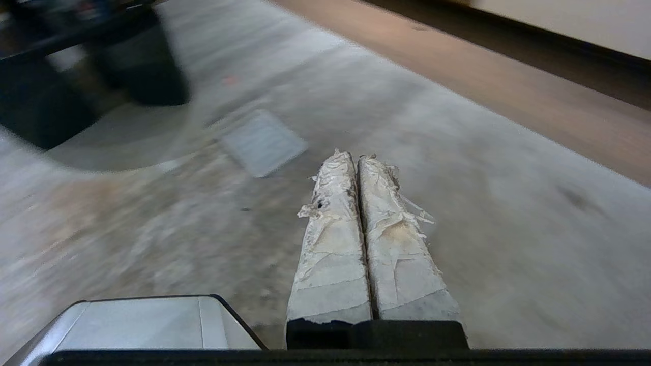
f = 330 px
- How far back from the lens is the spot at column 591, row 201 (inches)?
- 31.8 inches
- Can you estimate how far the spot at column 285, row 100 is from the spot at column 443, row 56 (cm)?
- 64.7 centimetres
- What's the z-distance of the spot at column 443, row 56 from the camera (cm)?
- 127.7 centimetres
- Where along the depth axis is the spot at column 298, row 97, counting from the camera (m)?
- 1.204 metres
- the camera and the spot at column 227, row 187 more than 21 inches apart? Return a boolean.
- true
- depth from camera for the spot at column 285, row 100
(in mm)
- 1199 millimetres
